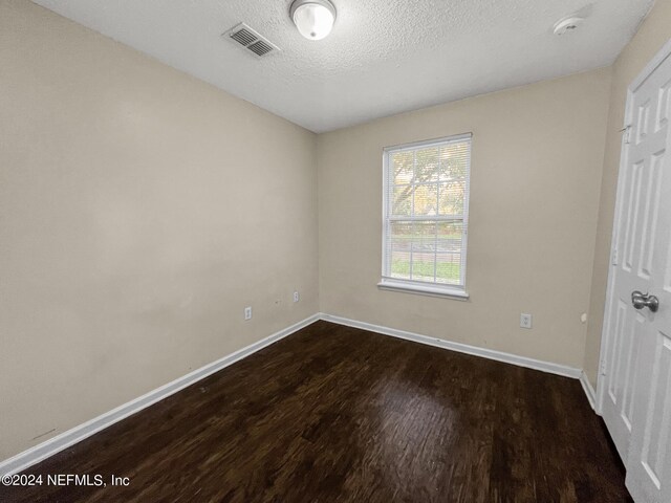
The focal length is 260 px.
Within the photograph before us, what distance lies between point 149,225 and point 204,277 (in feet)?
1.96

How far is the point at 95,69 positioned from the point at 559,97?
10.9ft

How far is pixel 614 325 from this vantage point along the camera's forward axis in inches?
64.8

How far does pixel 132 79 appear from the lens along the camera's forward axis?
179 centimetres

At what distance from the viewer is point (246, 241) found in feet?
8.68

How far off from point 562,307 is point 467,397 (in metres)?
1.15

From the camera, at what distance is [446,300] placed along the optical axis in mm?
2770

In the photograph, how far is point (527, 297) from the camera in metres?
2.38

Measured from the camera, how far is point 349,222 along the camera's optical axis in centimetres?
332

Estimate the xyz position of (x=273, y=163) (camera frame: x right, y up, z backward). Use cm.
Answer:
(-67, 95, -287)

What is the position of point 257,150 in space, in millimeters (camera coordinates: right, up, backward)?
(-792, 1025, -2684)

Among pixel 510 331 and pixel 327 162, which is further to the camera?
pixel 327 162

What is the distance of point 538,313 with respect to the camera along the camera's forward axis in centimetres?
234

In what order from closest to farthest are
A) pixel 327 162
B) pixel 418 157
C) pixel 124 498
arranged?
pixel 124 498, pixel 418 157, pixel 327 162

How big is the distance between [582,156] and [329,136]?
8.17ft

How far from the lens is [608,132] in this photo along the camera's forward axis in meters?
1.95

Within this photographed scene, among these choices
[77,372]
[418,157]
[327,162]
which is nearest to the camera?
[77,372]

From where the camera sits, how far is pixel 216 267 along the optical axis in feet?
7.83

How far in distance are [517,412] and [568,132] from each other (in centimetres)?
216

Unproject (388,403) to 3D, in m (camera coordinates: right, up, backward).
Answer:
(0.39, -1.12, -1.94)

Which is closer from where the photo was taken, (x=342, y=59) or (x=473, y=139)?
(x=342, y=59)

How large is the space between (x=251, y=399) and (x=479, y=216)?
2.54m

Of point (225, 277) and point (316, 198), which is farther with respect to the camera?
point (316, 198)
